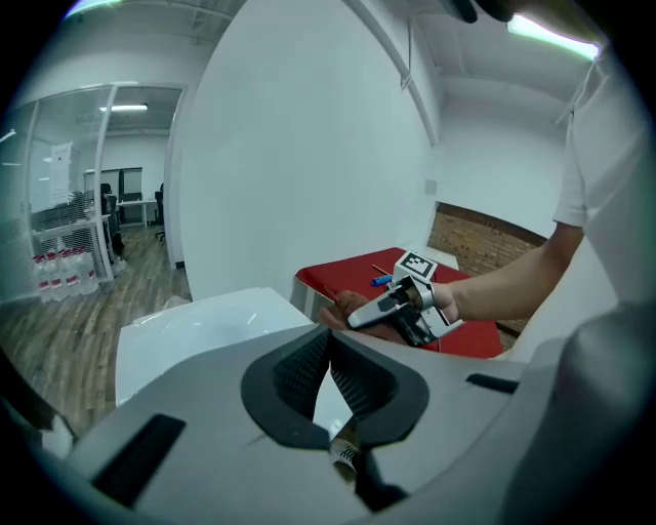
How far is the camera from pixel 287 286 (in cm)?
62.8

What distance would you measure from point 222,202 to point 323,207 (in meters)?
0.382

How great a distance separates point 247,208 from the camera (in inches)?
15.99

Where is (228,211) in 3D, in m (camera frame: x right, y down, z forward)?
(-0.272, -0.125, 0.368)

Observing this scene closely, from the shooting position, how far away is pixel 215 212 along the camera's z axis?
1.131 feet

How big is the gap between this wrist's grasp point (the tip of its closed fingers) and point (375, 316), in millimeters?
113

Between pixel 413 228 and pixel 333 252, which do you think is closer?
pixel 333 252

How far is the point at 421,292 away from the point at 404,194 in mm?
1305

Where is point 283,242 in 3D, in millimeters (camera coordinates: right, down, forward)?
(-161, -55, 541)

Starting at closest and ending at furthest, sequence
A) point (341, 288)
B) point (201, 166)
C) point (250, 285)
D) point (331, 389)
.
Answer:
point (331, 389) < point (201, 166) < point (250, 285) < point (341, 288)

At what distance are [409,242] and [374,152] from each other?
4.526ft

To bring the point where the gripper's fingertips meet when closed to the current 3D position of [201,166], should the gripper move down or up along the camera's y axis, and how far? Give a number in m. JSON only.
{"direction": "up", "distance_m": 0.272}

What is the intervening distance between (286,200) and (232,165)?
20.0 centimetres

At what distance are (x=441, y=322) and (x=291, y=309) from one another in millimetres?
255

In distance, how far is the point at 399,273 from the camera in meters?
0.265

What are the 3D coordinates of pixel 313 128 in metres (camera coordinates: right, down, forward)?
(-0.053, -0.451, 0.447)

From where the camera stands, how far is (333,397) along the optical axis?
0.142 metres

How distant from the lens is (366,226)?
0.934m

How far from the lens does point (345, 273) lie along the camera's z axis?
0.700 m

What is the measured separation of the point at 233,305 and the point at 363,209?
79.6 centimetres

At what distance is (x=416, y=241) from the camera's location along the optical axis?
2014mm

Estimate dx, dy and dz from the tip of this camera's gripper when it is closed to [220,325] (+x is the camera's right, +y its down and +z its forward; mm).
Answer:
(-160, 42, 73)

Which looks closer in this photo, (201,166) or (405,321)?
(405,321)

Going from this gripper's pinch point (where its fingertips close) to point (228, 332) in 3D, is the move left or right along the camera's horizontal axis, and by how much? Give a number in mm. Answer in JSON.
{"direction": "left", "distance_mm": 145}

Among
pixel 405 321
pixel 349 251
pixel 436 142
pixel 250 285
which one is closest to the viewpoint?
pixel 405 321

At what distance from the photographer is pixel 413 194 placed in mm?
1425

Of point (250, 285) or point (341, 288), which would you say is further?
point (341, 288)
